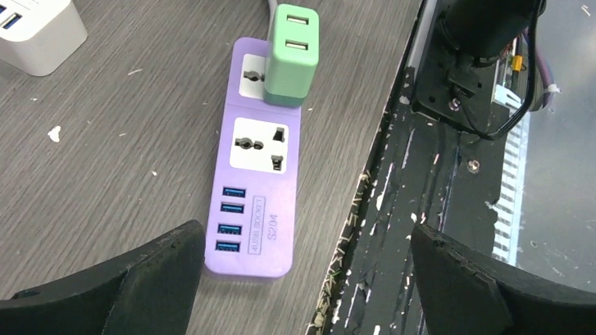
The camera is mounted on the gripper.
Which one, the white adapter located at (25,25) or the green plug, is not the rightmost of the two? Format: JSON
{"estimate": "the white adapter"}
Which word wrongly describes where the white adapter is relative to the purple power strip, right or left? Format: JSON
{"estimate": "right"}
